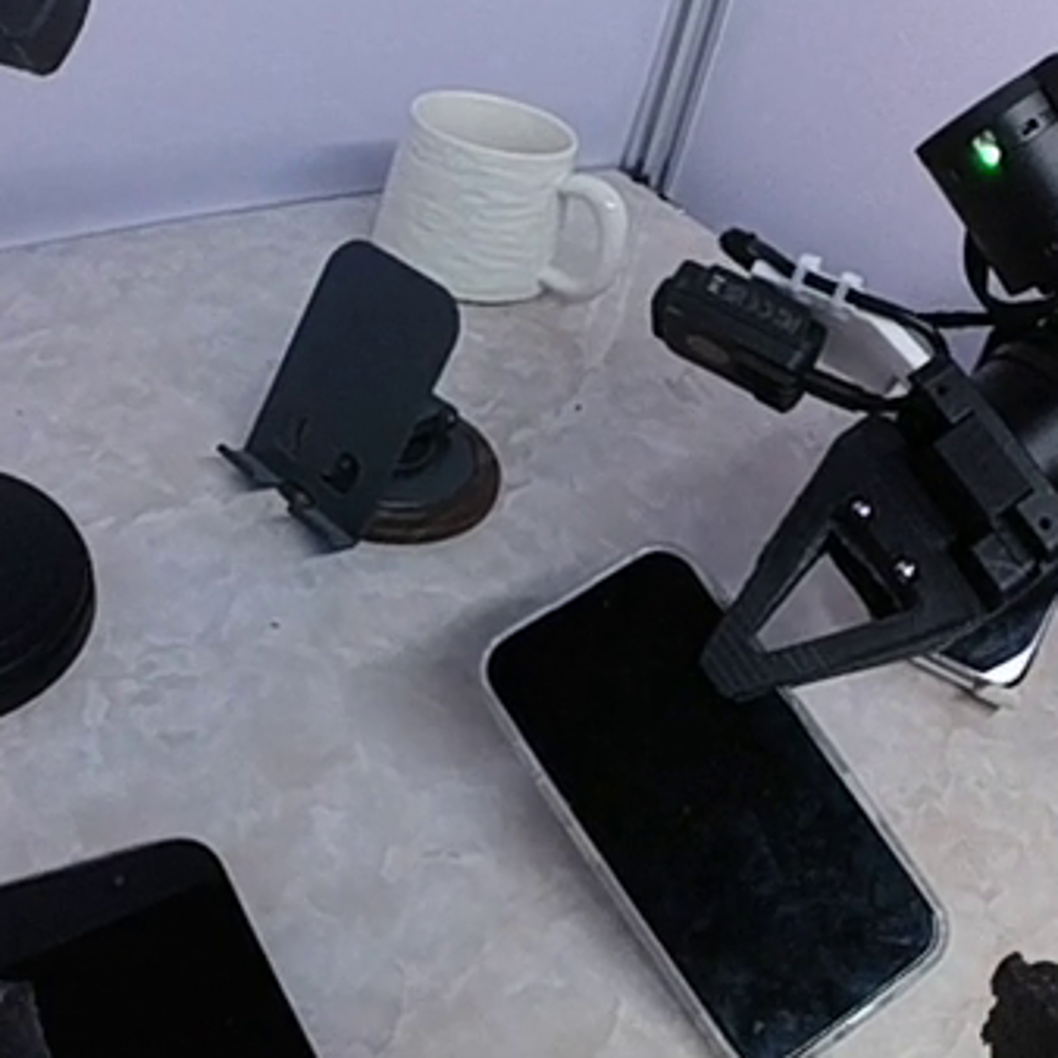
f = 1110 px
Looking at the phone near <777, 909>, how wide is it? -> 7.2 centimetres
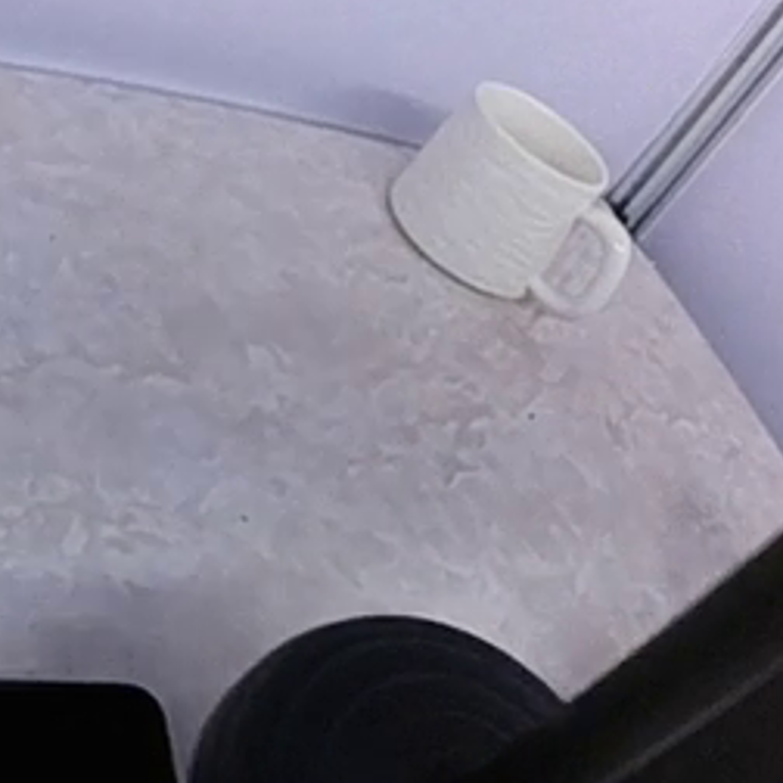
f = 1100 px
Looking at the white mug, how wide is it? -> 12.5 centimetres
